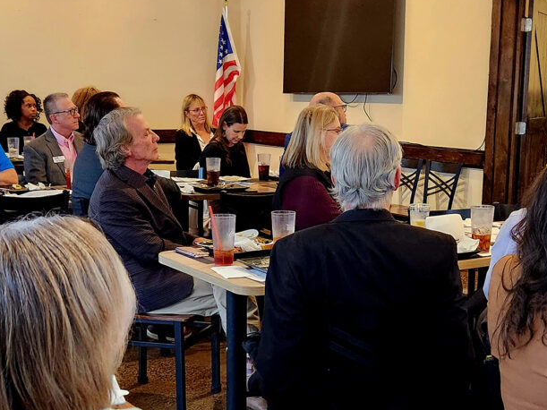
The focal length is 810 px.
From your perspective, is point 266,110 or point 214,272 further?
point 266,110

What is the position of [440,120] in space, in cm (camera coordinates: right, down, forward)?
(139, -70, 676)

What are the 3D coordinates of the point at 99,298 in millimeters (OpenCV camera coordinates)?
(-222, 120, 1051)

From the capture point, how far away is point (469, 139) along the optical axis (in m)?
6.49

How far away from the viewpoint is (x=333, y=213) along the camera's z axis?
349 cm

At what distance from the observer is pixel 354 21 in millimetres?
7369

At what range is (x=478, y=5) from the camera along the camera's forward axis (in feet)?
20.7

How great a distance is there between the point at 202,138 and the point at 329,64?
5.05 feet

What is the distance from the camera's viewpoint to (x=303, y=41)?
317 inches

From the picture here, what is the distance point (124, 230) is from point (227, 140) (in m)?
2.92

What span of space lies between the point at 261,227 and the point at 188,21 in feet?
15.1

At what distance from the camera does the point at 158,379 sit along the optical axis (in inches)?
157

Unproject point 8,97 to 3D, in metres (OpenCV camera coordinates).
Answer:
(-2.33, -0.94, 7.40)

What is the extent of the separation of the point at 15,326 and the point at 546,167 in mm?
1243

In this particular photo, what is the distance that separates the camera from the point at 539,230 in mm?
1697

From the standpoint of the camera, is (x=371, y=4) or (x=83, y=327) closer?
(x=83, y=327)

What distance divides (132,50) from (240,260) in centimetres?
615

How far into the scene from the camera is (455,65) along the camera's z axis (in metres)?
6.56

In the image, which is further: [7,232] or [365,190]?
[365,190]

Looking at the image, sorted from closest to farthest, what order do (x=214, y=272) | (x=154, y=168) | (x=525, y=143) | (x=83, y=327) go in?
1. (x=83, y=327)
2. (x=214, y=272)
3. (x=525, y=143)
4. (x=154, y=168)

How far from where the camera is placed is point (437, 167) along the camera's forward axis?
679 centimetres

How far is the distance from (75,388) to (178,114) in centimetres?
819

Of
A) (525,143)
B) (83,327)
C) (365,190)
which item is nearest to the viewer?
(83,327)
